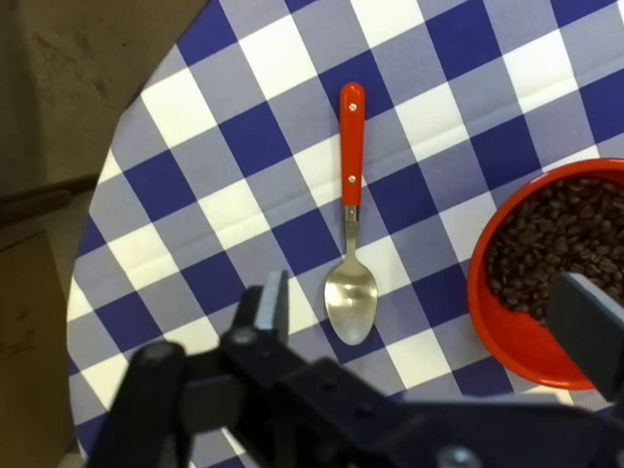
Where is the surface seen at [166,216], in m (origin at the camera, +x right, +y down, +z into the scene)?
(-0.111, -0.014, 0.368)

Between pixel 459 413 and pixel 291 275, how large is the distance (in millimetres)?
287

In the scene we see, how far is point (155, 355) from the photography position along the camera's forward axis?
0.11 meters

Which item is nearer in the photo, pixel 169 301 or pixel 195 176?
pixel 195 176

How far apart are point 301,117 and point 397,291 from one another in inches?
6.02

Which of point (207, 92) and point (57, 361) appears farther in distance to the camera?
point (57, 361)

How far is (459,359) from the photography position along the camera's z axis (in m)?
0.39

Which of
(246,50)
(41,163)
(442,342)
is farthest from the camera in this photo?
(41,163)

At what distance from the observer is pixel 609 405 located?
39.0 cm

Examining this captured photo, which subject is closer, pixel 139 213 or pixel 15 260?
pixel 139 213

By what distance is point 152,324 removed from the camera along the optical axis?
1.288 ft

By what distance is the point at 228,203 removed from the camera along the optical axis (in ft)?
1.19

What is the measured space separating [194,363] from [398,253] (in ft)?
0.89

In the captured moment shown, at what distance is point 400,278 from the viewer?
37.3 cm

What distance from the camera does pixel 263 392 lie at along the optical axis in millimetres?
101

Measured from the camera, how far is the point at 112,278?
1.260 feet

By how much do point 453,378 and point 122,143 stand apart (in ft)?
1.05

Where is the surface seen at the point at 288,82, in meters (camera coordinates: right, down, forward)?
(-0.017, -0.107, 0.338)

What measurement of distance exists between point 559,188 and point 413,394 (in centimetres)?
20.2

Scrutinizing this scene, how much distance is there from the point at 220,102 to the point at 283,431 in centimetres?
28.6

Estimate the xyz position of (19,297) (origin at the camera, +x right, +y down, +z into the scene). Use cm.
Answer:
(-62.6, 13.6, 104.2)

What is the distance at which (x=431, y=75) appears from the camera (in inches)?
13.06

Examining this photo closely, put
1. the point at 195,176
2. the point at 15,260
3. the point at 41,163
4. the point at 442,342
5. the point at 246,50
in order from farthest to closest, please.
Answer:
the point at 41,163
the point at 15,260
the point at 442,342
the point at 195,176
the point at 246,50
